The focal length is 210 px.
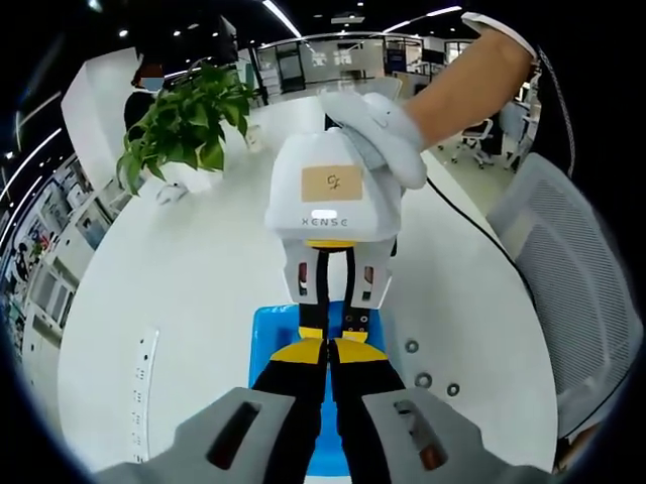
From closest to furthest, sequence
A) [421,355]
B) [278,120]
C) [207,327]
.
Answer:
[421,355] < [207,327] < [278,120]

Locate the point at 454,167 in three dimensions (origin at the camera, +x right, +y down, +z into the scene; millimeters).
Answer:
(1264, -750, 1752)

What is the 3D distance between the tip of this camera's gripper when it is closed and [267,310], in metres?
0.107

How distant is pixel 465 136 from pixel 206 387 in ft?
7.953

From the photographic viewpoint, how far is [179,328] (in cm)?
24.4

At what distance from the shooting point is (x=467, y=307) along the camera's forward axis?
0.219 meters

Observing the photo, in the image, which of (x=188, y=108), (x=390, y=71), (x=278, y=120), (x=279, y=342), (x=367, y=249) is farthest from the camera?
(x=390, y=71)

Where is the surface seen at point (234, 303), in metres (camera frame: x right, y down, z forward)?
(-0.129, 0.083, 0.269)

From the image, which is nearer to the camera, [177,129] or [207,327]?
[207,327]

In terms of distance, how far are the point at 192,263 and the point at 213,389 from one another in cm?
22.7

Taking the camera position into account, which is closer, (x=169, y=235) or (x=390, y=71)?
(x=169, y=235)

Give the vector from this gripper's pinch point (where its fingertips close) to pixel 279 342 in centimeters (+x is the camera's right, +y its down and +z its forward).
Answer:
(-5.8, 5.4, 10.4)

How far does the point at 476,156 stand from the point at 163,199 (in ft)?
8.442

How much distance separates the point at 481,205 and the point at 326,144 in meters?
1.801

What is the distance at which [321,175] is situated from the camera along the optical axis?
0.285 feet

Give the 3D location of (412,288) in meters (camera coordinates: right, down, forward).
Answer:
(0.108, 0.058, 0.251)

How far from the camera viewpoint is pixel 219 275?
0.997 feet

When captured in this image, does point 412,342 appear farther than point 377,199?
Yes

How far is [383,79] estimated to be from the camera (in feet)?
2.927

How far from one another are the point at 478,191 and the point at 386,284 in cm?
191.3

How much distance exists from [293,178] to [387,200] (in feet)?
0.148

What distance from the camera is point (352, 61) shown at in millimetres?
3926

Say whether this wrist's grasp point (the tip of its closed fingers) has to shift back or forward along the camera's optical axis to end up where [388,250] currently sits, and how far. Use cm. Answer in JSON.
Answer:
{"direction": "forward", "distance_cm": 3.3}

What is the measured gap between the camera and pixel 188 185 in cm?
48.7

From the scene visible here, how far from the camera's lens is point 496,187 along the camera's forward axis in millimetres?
1507

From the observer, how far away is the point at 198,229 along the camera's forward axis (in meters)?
0.392

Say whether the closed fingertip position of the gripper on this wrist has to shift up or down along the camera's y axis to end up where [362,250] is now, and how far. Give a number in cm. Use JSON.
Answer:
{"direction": "up", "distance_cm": 5.3}
